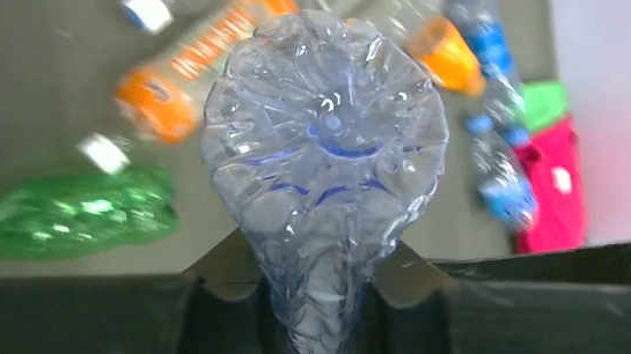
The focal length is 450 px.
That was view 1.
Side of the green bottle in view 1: left.
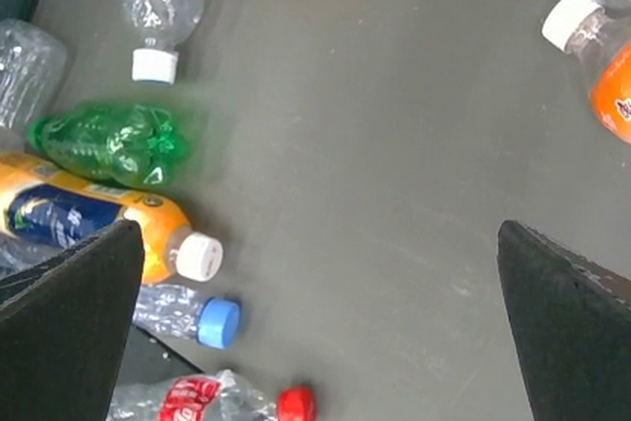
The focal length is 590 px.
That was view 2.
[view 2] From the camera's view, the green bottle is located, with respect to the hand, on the left.
